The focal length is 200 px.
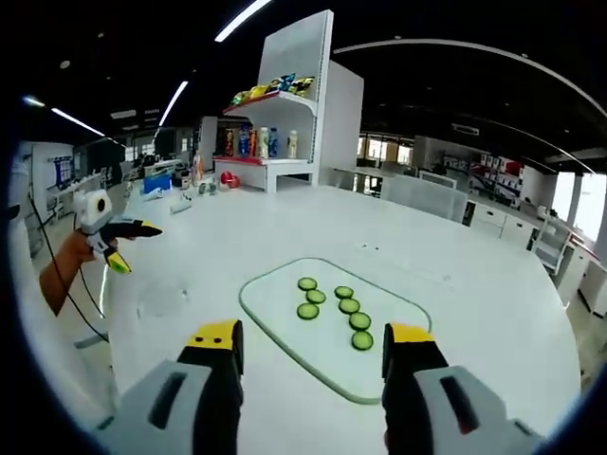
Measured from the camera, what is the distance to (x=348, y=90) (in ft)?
8.860

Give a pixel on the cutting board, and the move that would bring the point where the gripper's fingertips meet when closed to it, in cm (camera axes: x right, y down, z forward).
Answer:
[394,308], offset (12.0, 7.9, 17.0)

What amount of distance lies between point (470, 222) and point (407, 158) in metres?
4.362

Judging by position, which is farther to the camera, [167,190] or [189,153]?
[189,153]

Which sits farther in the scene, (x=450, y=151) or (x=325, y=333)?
(x=450, y=151)

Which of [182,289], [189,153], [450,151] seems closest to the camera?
[182,289]

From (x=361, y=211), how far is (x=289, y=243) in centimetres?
40.8

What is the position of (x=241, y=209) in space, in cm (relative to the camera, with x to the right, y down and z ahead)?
(-28.5, -7.4, 72.7)

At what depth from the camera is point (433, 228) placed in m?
0.697

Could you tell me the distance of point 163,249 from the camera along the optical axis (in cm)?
40.0

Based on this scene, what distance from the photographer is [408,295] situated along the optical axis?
1.097ft

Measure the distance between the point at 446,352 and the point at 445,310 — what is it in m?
0.100

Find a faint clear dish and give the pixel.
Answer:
(163, 301)

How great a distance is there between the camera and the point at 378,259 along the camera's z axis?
0.457 metres

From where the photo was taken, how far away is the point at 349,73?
2.608m

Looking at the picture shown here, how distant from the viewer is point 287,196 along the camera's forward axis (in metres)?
0.945

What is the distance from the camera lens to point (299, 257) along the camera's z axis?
0.444m

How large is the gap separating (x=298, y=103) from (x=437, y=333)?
3.768ft

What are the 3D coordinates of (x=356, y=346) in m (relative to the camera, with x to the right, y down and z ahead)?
(0.053, 0.155, 0.225)
